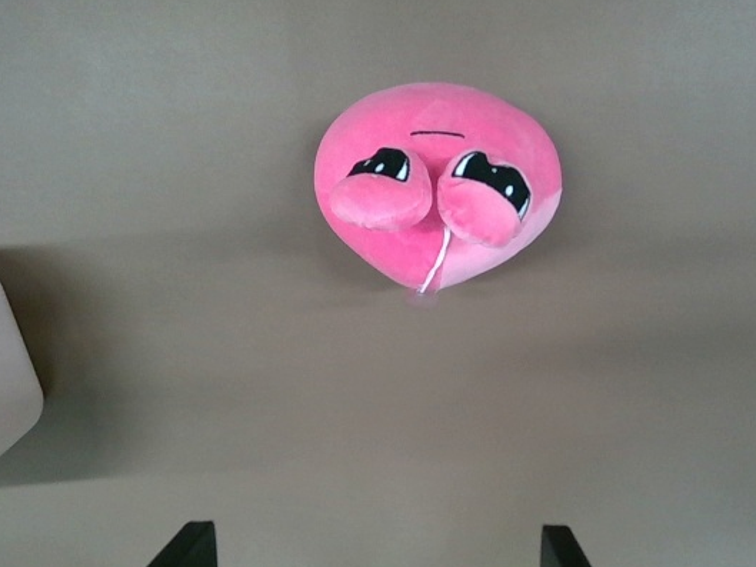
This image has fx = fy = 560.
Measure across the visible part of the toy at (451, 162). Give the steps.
Physical size ≈ 14.8 cm
Edges: (360, 254), (510, 104)
Size in pixels = √((510 − 360)² + (254 − 104)²) = 212 px
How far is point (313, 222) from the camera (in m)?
0.50
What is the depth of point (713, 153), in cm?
47.6
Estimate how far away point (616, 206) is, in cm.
49.3
